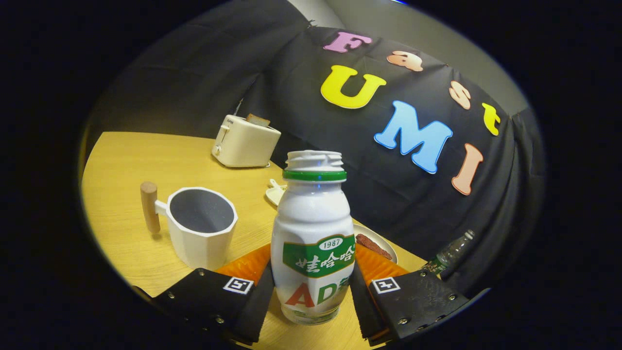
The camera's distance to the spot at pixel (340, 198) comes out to 9.2 centimeters.
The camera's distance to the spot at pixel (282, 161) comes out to 89.0 centimeters.
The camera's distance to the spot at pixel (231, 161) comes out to 50.9 centimeters.
